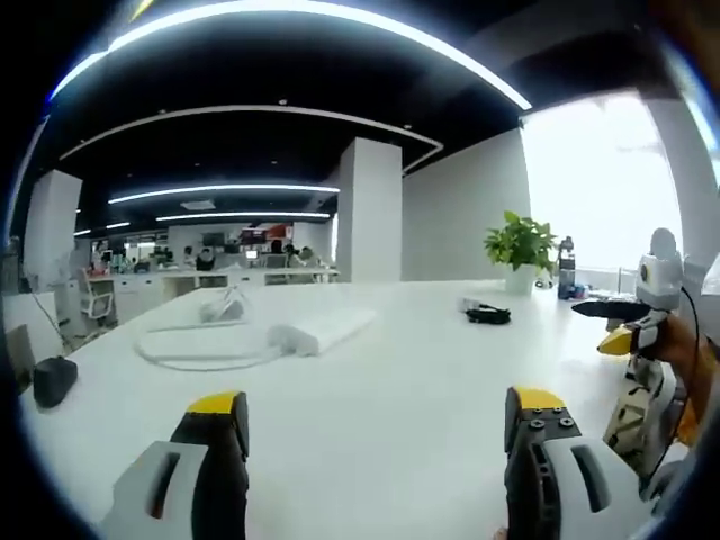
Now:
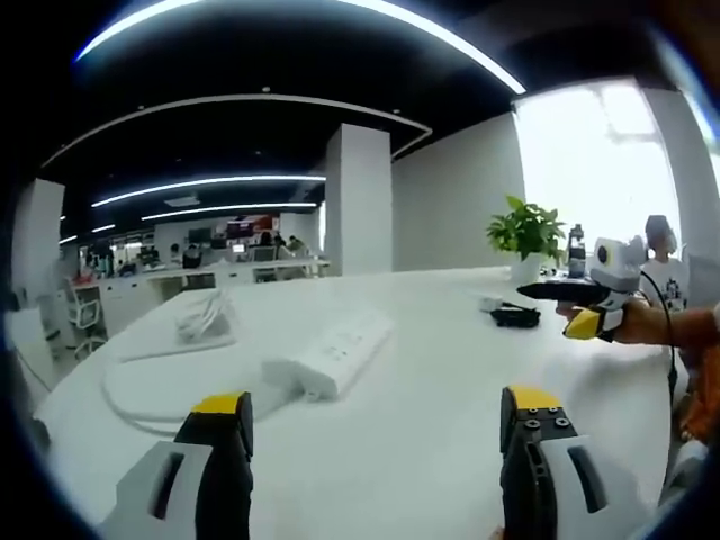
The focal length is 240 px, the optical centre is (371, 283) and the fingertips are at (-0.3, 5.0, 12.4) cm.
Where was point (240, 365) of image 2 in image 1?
[251, 340]
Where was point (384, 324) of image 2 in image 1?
[378, 321]
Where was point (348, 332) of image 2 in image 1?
[346, 325]
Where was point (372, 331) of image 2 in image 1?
[368, 326]
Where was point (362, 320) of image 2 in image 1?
[360, 316]
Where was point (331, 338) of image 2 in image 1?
[332, 329]
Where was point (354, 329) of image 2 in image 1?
[353, 323]
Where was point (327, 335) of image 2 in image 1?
[329, 327]
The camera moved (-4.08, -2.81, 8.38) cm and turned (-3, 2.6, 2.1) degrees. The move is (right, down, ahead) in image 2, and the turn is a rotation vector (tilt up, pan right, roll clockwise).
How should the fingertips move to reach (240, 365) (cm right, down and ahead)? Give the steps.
In image 1: (251, 340)
Lens distortion: too large to triangulate
Estimated depth ≈ 25.6 cm
Right of the camera ≈ -16.5 cm
Down from the camera ≈ 10.2 cm
Offset = (right, down, depth) - fingertips = (-16.5, 10.2, 25.6) - (-0.3, 5.0, 12.4) = (-16.2, 5.2, 13.2) cm
Between the fingers? no
